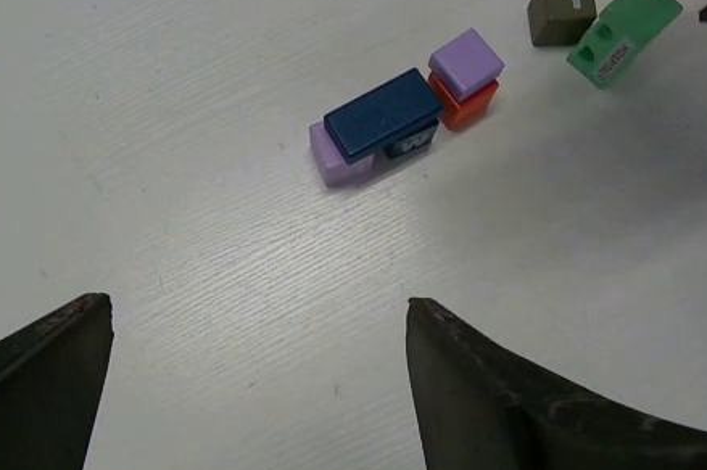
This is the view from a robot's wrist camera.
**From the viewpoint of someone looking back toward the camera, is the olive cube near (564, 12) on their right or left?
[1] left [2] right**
1

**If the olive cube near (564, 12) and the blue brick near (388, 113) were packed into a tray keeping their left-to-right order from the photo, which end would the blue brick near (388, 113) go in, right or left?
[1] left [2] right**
1

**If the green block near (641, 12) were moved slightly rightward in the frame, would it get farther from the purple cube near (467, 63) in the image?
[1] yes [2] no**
1

